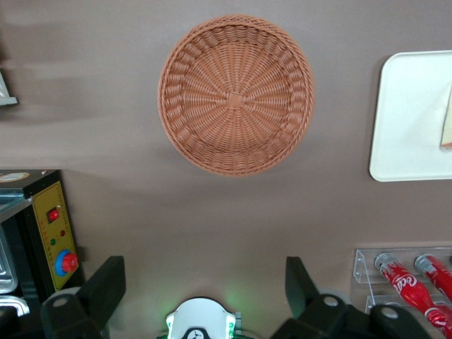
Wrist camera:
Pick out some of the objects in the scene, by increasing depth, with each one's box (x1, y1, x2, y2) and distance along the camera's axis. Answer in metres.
1. white rectangular tray: [369, 51, 452, 182], 0.551 m
2. brown wicker basket: [158, 15, 314, 177], 0.553 m
3. red Coca-Cola bottle: [375, 253, 446, 328], 0.556 m
4. red Coca-Cola bottle: [415, 254, 452, 301], 0.643 m

